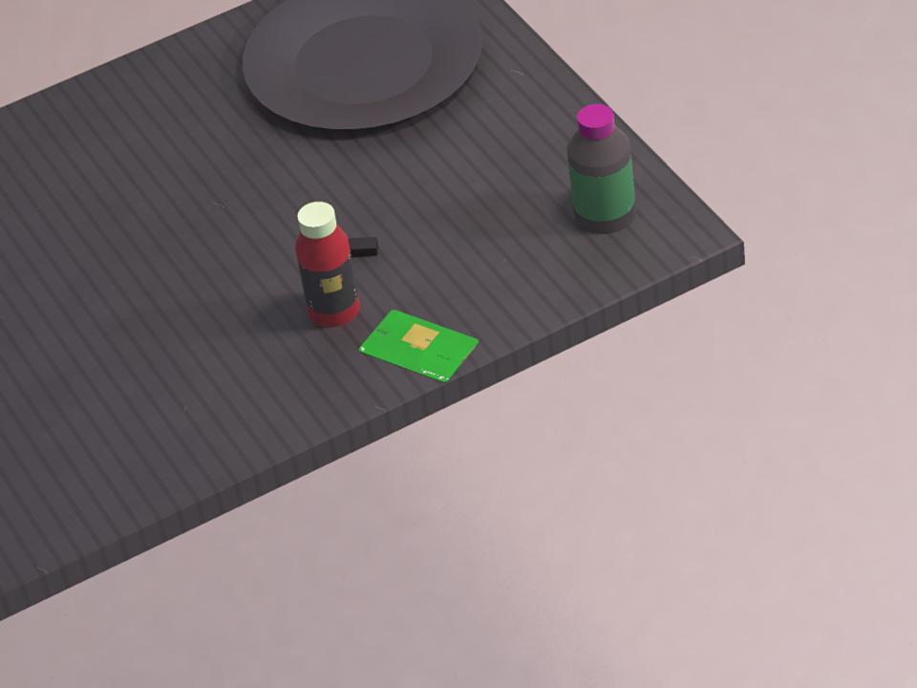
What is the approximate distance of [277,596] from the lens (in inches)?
140.31

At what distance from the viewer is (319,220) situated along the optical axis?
248.0 cm

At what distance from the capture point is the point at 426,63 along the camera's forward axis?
2.77 metres

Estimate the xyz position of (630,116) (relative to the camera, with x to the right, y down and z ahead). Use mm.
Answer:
(232, -306, 4106)

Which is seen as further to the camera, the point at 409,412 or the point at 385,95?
the point at 385,95

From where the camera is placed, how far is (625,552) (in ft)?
11.66

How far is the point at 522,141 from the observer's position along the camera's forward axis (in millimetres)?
2687

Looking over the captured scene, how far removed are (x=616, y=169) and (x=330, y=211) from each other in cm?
24.5

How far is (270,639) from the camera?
3.52 meters

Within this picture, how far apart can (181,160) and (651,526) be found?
3.452 ft

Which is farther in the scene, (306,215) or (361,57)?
(361,57)

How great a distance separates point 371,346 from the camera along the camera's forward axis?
2.52 metres

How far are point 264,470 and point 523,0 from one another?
1.97 m

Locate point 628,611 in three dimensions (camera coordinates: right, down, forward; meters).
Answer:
(0.194, 0.305, 3.492)

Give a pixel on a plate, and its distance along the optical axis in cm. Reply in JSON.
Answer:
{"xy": [360, 59], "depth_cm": 278.6}

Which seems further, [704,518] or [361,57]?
[704,518]

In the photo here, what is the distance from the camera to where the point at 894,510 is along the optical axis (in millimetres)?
3557

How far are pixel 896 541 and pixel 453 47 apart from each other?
1034 millimetres
